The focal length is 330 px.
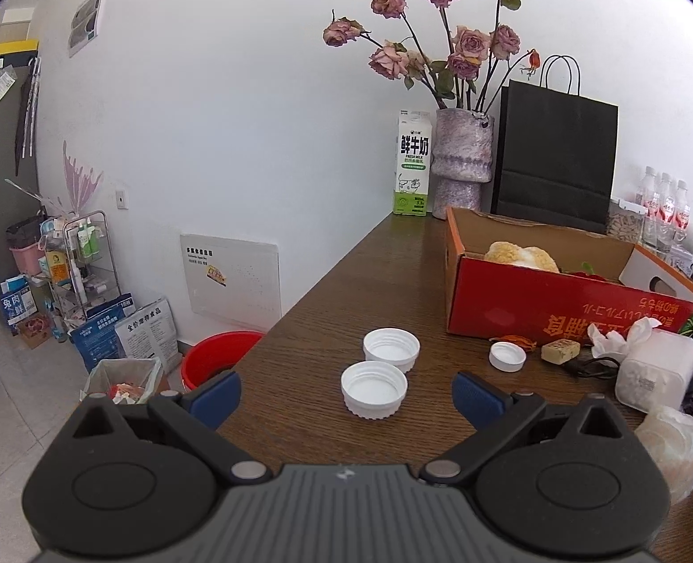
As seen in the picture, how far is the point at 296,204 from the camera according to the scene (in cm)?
90.1

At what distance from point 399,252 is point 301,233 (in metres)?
0.510

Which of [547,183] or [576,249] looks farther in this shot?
[547,183]

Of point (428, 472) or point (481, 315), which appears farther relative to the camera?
point (481, 315)

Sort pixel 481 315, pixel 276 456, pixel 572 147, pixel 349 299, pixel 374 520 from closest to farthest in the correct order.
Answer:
pixel 374 520, pixel 276 456, pixel 481 315, pixel 349 299, pixel 572 147

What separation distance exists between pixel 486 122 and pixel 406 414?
0.591m

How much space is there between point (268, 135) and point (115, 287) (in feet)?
3.716

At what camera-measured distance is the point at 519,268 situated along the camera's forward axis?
231 mm

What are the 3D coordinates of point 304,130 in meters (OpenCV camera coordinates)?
(-0.111, -0.400, 0.812)

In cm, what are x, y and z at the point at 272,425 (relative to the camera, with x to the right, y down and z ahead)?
(-4.5, 8.6, 18.3)

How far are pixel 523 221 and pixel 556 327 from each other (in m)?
0.231

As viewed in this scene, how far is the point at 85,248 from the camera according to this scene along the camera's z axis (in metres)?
1.052

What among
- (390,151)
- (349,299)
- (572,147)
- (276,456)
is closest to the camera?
(276,456)

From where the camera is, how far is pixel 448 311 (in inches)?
11.33

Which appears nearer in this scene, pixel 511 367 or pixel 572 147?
pixel 511 367

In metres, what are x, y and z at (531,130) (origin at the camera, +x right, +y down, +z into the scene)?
(0.370, -0.308, 0.544)

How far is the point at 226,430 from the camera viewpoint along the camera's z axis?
176 mm

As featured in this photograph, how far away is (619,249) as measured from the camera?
0.386m

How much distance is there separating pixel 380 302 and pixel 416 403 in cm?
14.2

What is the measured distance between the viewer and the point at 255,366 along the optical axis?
0.766 feet

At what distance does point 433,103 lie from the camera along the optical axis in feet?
2.232

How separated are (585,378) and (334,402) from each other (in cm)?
20.4

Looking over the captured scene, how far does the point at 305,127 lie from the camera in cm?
80.7
